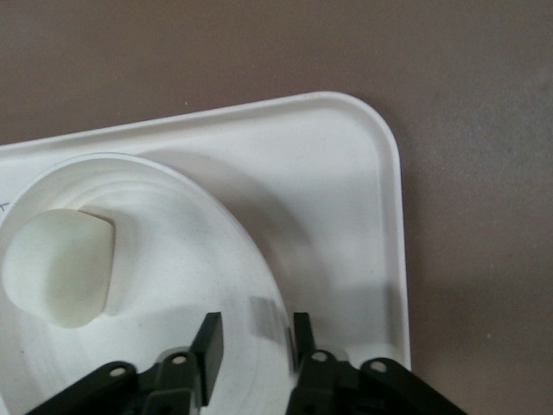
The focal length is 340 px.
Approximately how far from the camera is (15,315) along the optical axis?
0.207 metres

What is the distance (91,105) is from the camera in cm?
20.0

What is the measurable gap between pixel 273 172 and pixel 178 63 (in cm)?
8.3

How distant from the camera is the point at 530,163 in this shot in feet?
0.443

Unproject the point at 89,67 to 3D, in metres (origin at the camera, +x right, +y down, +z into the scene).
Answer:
(-0.114, -0.085, 0.199)

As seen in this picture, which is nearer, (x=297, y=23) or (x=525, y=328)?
(x=525, y=328)

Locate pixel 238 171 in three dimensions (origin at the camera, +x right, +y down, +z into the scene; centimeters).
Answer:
(-2.0, -1.9, 16.7)

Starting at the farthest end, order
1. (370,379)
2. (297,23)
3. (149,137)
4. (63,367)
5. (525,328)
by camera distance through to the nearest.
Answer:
(63,367)
(149,137)
(297,23)
(525,328)
(370,379)

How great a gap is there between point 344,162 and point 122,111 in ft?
0.436

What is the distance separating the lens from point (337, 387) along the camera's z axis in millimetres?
101

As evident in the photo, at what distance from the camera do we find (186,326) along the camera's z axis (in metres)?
0.179

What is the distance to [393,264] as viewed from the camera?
0.485 ft

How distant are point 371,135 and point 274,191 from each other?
5.1 cm

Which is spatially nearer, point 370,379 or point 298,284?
point 370,379

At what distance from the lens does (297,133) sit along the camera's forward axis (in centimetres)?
15.6

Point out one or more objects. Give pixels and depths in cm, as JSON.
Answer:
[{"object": "plate", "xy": [173, 259], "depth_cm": 17.9}, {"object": "bun", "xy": [55, 268], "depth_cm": 16.3}]

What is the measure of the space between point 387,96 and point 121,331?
19.1 cm

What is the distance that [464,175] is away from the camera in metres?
0.142
